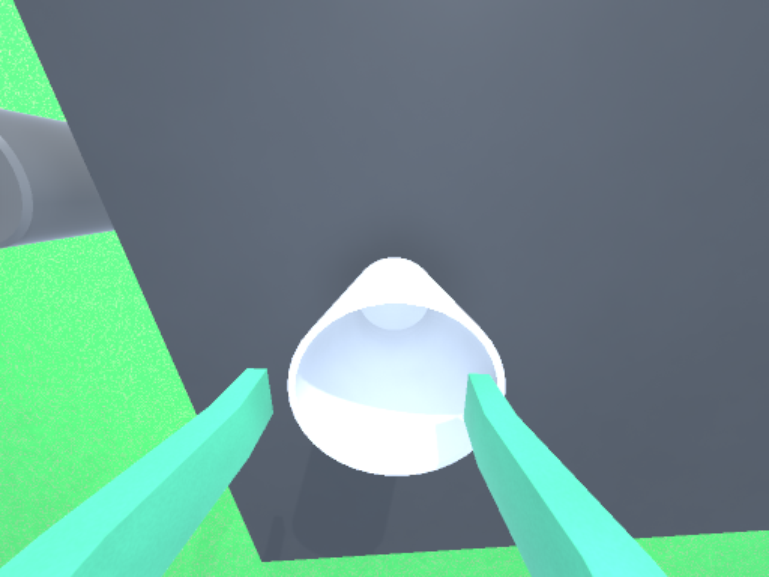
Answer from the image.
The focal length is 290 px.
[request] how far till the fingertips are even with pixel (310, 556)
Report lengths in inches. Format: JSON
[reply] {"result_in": 4.4}
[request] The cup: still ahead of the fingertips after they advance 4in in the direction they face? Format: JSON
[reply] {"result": false}
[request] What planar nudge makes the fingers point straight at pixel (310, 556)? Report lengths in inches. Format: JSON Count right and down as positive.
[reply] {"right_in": -3.1, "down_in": 12.1}
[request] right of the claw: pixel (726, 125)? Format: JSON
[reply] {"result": true}
